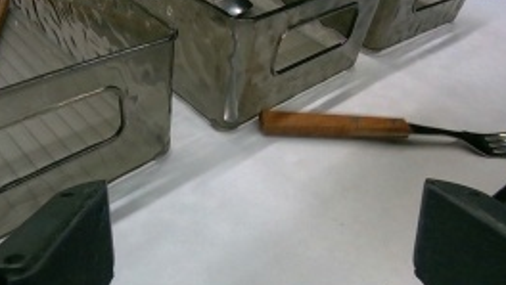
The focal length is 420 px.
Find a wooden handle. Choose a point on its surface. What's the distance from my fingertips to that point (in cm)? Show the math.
Where the fingertips would meet: pixel (269, 198), depth: about 11.2 cm
Wooden handle: pixel (280, 123), depth: about 26.3 cm
Ahead = object depth - fingertip depth = 26.3 - 11.2 = 15.1 cm
Right of the fingertips: about 2.2 cm
Down from the fingertips: about -3.9 cm
Straight-line distance = sqrt(ahead^2 + right^2 + down^2) = sqrt(15.1^2 + 2.2^2 + (-3.9)^2) = 15.7 cm
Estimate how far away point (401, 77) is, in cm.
33.8
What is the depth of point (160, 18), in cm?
20.0
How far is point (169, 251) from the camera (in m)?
0.20
